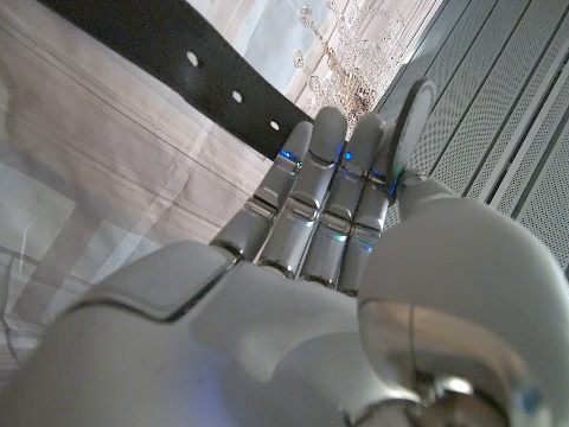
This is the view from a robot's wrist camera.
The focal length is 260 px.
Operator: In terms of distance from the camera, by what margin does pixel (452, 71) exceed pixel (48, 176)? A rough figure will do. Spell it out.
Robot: One thousand eighty-six millimetres
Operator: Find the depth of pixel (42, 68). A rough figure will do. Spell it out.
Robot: Two hundred ninety-nine millimetres
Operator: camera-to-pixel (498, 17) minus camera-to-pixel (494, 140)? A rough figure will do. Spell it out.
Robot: Three hundred forty-seven millimetres
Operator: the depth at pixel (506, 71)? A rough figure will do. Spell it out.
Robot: One thousand one hundred fifty-five millimetres
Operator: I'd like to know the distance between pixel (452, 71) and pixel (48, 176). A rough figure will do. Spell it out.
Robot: One thousand seven hundred ninety-seven millimetres
